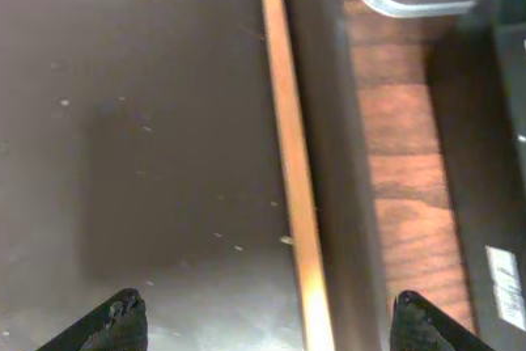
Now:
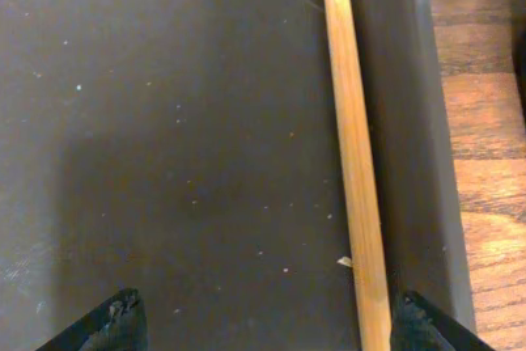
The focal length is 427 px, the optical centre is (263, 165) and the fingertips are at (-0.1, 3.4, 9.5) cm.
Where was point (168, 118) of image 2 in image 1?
[139, 128]
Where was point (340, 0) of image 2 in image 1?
[278, 30]
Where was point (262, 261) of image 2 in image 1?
[219, 240]
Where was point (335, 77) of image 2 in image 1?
[275, 95]
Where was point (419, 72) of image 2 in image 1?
[341, 92]
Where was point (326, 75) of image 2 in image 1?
[268, 93]
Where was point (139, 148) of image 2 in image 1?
[116, 153]
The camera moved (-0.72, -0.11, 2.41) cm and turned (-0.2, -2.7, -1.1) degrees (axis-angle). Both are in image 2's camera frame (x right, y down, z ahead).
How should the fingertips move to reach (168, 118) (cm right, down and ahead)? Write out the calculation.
In image 1: (139, 128)
Lens distortion: small
With the camera's turn undone = (139, 128) rotated by (0.2, 2.7, 1.1) degrees = (161, 125)
Disparity in x = 161 − 168 = -7 px, too small to triangulate
Depth by eye ≈ 10.3 cm
Right of the camera = (x − centre x) × depth ÷ focal length = (168 − 263) × 10.3 ÷ 427 = -2.3 cm
Down from the camera = (y − centre y) × depth ÷ focal length = (118 − 165) × 10.3 ÷ 427 = -1.1 cm
From the fingertips = (right, down, depth) − fingertips = (-2.3, -1.1, 10.3) − (-0.1, 3.4, 9.5) = (-2.2, -4.5, 0.8) cm
Between the fingers? no
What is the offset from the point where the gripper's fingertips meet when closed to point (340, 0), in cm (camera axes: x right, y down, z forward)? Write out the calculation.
In image 1: (278, 30)
Lens distortion: small
With the camera's turn undone = (278, 30) rotated by (0.2, 2.7, 1.1) degrees = (301, 28)
Disparity in x = 301 − 340 = -39 px
Pixels from centre = 301 − 263 = 38 px
Depth = (focal length × move right − pixels from centre × move ahead) ÷ disparity = (427 × (-0.72) − 38 × 2.41) ÷ (-39) = (-307.44 − 91.58) ÷ (-39) = -399.02 ÷ (-39) = 10.2 cm
Right of the camera = (x − centre x) × depth ÷ focal length = (340 − 263) × 10.2 ÷ 427 = 1.8 cm
Down from the camera = (y − centre y) × depth ÷ focal length = (0 − 165) × 10.2 ÷ 427 = -3.9 cm
From the fingertips = (right, down, depth) − fingertips = (1.8, -3.9, 10.2) − (-0.1, 3.4, 9.5) = (1.9, -7.3, 0.7) cm
Between the fingers? no
